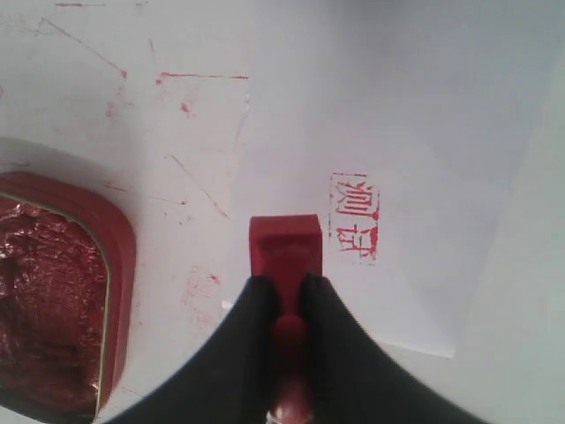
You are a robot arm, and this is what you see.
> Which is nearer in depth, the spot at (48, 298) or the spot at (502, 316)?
spot at (502, 316)
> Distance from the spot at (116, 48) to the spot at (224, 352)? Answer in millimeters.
135
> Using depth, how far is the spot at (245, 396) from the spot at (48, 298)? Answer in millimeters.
191
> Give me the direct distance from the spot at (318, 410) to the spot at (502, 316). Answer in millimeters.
116
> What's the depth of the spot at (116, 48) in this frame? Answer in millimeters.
169
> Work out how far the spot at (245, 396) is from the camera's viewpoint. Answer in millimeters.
66
